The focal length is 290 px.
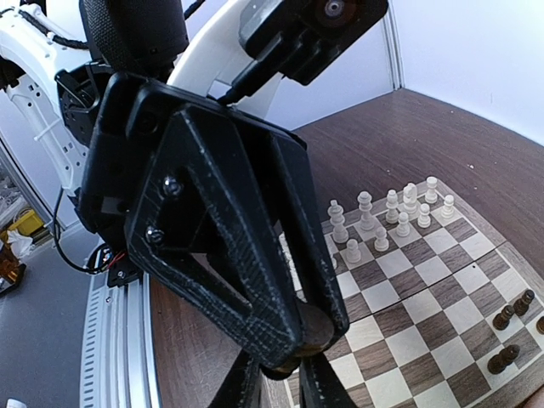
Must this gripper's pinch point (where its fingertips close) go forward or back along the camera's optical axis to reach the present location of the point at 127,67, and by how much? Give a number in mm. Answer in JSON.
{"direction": "forward", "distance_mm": 40}

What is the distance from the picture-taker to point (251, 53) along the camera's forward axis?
3.61 inches

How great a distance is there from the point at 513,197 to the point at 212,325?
438 millimetres

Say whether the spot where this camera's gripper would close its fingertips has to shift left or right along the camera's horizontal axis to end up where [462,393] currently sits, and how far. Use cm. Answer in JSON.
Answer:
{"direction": "right", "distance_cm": 14.5}

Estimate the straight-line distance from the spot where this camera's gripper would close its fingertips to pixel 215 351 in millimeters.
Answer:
230

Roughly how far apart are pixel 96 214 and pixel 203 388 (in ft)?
0.774

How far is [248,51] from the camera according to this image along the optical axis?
0.091m

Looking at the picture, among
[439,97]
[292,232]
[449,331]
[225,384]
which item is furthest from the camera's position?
[439,97]

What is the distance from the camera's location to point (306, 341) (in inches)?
2.56

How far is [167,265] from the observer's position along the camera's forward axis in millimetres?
95

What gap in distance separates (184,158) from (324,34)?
6.5 centimetres

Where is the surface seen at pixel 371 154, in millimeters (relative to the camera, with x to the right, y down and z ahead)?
(170, -84, 490)

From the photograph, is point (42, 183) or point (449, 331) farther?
point (42, 183)

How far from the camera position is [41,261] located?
541mm

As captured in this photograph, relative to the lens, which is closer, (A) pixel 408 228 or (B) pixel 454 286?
(B) pixel 454 286

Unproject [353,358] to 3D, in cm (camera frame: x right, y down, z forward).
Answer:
(6.6, 13.5, 21.7)

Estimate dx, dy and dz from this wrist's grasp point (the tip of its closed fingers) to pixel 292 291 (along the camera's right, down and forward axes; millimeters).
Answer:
(3, -31, -21)

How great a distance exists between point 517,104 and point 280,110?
1.738ft

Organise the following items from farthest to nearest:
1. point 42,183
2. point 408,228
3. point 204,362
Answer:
point 42,183 → point 408,228 → point 204,362

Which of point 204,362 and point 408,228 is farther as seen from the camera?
point 408,228

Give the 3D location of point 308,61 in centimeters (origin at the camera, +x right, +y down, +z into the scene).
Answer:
(1.2, -5.1, 9.7)

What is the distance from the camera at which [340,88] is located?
0.690m

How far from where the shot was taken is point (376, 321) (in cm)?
23.7

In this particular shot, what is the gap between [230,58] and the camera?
10.7 cm

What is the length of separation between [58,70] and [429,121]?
24.24 inches

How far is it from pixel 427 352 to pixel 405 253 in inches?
4.41

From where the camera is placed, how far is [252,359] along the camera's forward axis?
0.078 meters
